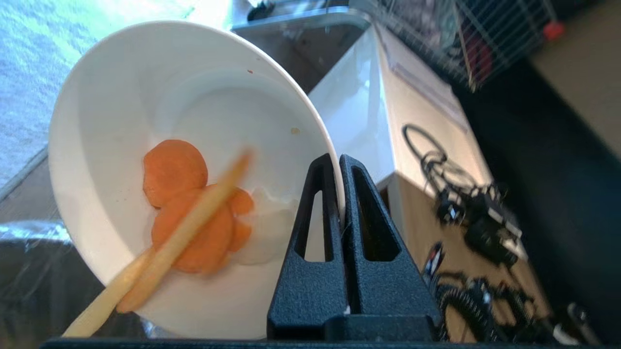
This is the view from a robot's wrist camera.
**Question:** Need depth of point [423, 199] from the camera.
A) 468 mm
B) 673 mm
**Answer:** A

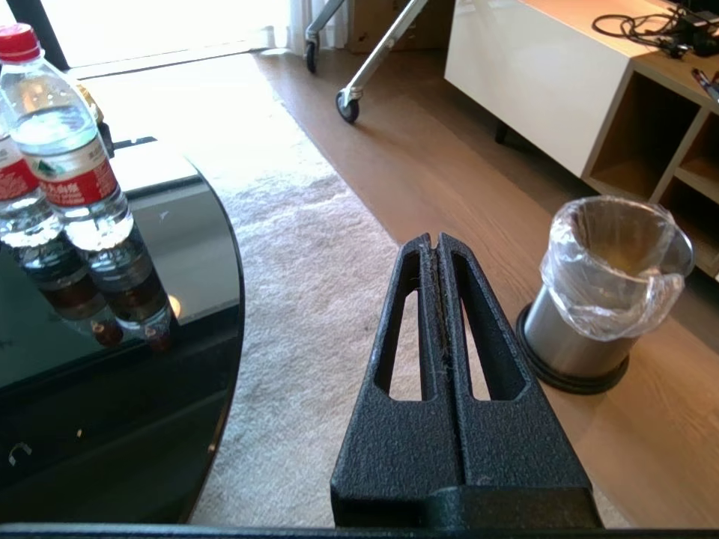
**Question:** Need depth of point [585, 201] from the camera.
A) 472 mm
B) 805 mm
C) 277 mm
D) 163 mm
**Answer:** B

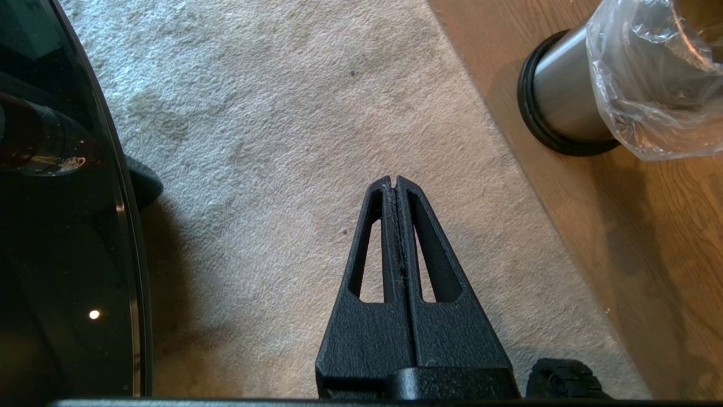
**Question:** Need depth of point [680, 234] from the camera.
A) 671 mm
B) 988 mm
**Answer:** A

